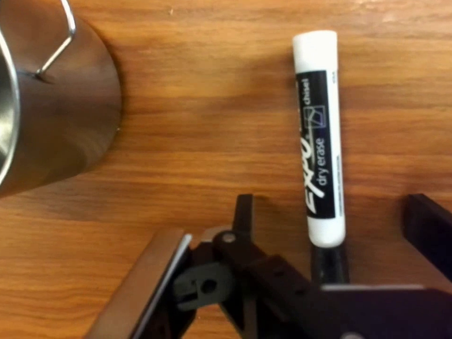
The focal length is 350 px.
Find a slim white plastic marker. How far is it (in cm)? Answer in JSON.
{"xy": [315, 44], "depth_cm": 14.9}
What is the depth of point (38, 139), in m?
0.128
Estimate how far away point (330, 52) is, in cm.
15.2
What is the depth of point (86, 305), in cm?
21.6
